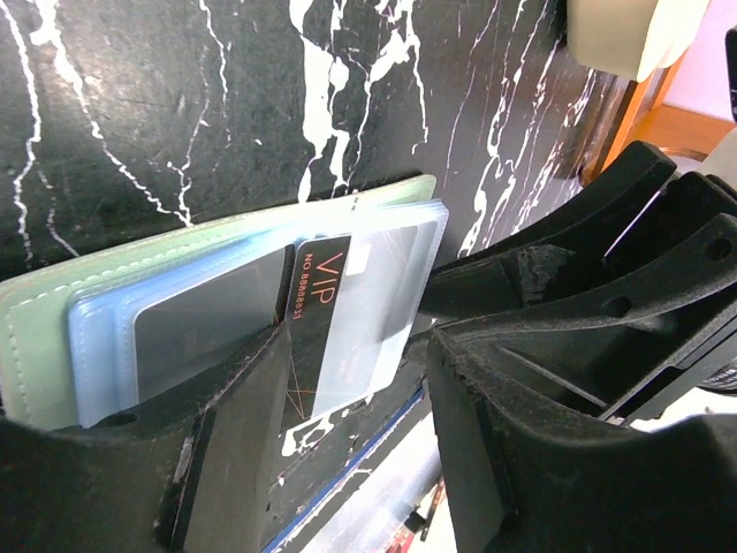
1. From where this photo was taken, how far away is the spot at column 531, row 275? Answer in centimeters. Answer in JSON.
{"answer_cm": 20.4}
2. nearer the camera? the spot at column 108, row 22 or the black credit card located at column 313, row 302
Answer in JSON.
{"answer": "spot at column 108, row 22"}
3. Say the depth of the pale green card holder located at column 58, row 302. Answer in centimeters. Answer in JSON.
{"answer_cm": 8.5}
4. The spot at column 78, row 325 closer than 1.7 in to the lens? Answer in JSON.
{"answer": false}
